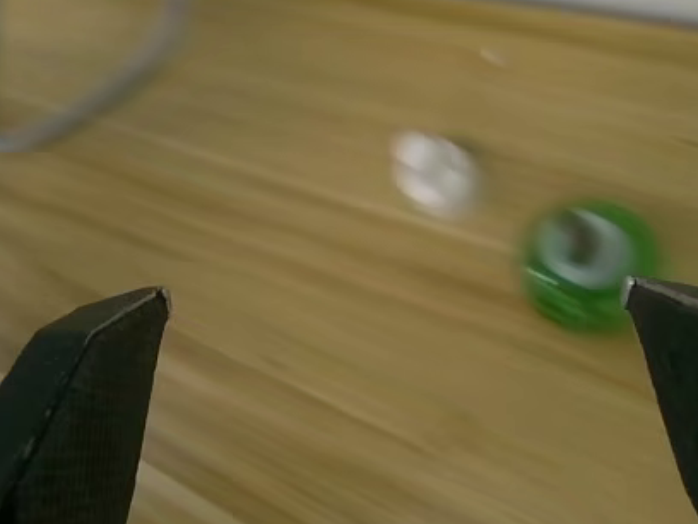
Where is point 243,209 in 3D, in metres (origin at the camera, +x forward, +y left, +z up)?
(0.310, 0.049, 0.024)

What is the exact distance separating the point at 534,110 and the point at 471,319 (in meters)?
0.088

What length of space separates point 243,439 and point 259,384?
0.077 feet

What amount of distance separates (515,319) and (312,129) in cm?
12.6

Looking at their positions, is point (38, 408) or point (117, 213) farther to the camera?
point (117, 213)

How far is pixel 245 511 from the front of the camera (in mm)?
278

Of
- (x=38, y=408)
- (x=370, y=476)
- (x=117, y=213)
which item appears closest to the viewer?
(x=38, y=408)

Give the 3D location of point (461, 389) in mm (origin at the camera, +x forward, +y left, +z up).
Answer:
(256, -42, -48)

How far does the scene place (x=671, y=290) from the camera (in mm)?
94

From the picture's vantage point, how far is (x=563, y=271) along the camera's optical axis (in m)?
0.225

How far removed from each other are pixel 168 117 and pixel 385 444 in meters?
0.195

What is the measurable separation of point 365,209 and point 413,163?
0.034 metres

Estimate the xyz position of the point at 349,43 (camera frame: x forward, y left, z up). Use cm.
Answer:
(30.8, 0.0, 10.2)

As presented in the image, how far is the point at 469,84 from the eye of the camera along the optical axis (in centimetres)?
28.2

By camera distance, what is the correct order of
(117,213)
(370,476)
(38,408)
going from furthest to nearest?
(117,213)
(370,476)
(38,408)

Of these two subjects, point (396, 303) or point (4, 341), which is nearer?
point (396, 303)

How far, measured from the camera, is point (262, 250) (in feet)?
0.988

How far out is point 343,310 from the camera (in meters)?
0.281

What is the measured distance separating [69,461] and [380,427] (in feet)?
0.677

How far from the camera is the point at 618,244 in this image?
0.221m

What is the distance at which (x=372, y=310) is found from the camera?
276 millimetres

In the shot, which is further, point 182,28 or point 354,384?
point 182,28

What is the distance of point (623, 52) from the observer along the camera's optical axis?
26.0cm
